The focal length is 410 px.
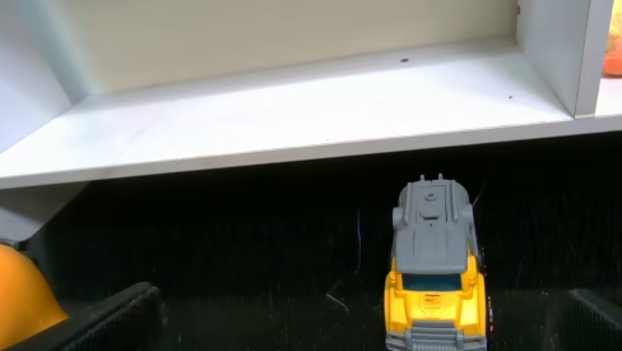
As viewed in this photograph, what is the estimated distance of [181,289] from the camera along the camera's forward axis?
0.348 meters

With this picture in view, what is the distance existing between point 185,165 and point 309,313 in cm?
15.3

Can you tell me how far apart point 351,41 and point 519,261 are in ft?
0.942

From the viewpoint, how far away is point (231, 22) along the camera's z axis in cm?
46.7

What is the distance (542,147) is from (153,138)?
369 mm

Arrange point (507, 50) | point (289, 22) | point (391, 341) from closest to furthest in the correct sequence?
point (391, 341), point (507, 50), point (289, 22)

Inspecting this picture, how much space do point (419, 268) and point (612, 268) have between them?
0.150 metres

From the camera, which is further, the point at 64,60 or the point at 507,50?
the point at 64,60

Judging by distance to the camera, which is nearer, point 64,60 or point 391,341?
point 391,341

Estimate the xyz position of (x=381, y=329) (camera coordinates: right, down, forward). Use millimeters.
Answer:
(47, 102, 268)

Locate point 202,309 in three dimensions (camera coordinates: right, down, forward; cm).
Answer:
(-8.4, 10.5, 32.4)

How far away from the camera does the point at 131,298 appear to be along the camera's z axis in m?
0.091

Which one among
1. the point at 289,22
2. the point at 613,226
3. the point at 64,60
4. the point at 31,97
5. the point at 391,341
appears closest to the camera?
the point at 391,341

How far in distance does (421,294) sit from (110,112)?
40.5cm

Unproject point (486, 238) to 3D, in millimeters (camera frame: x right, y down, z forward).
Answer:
(138, 49, 314)

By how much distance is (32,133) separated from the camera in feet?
1.577

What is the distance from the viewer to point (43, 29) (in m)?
0.507

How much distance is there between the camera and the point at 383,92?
1.195 ft

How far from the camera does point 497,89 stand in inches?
12.72

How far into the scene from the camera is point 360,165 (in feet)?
1.449

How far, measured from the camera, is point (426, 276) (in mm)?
227

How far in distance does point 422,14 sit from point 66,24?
41.1 centimetres

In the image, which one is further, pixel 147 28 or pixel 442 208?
pixel 147 28
